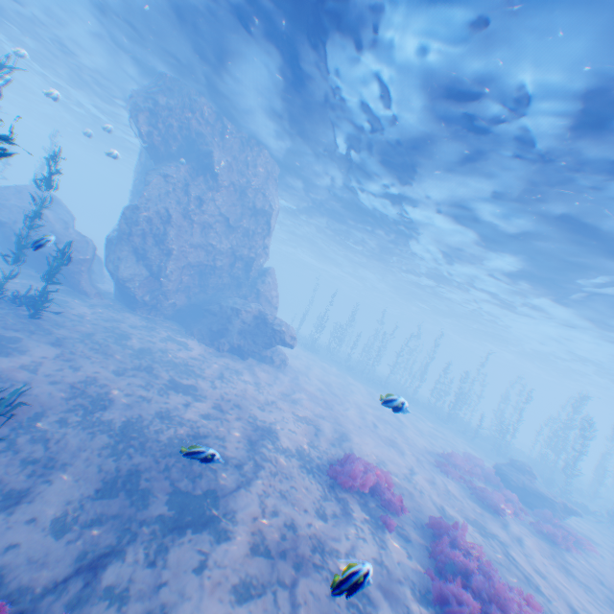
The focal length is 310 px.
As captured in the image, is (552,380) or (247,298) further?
(552,380)

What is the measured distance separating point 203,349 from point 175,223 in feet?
23.5

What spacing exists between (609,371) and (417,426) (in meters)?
28.5

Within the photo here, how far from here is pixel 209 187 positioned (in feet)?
59.9

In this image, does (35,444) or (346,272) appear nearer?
(35,444)

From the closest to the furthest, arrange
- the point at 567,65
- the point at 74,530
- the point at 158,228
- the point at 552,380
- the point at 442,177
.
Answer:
the point at 74,530 < the point at 567,65 < the point at 442,177 < the point at 158,228 < the point at 552,380

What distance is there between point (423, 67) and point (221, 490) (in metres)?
13.1

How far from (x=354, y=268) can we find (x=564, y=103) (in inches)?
1495

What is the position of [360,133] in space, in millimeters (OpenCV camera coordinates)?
(2458, -7994, 14172)

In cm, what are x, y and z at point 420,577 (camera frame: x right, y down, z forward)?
(264, 627, 713)

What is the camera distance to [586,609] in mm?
9172

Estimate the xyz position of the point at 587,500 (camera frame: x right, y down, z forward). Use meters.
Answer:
(23.48, 16.18, 25.69)

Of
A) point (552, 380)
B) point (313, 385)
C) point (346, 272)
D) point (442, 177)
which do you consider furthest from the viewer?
point (552, 380)

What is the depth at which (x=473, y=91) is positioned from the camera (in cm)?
949

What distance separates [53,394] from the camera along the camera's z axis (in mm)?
7715

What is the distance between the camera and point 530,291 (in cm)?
2281

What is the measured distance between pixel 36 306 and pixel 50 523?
311 inches

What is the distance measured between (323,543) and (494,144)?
13.5 metres

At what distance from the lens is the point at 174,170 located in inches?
682

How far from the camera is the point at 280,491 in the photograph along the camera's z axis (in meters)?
7.79

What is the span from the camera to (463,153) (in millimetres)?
12289

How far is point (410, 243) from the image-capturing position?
24.9 metres

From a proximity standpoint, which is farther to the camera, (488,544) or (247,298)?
(247,298)
